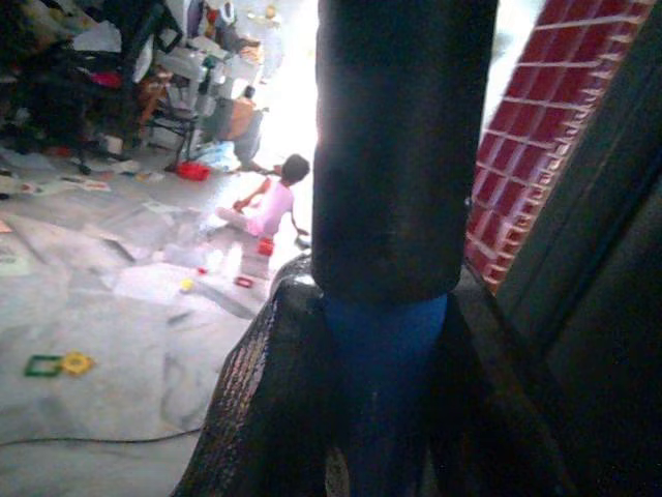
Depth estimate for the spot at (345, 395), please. 7.0 cm.
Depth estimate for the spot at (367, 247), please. 5.9 cm.
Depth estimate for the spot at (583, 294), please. 49.5 cm.
